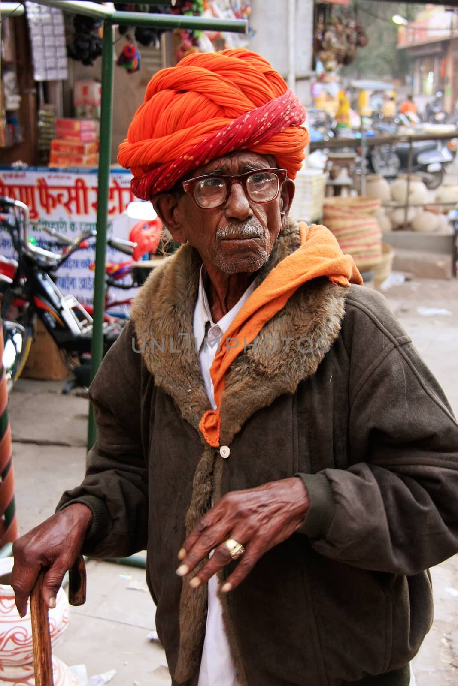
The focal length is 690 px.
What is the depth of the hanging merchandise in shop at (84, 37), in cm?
512.1
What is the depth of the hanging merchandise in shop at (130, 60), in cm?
527.3
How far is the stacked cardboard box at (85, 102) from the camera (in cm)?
578.1
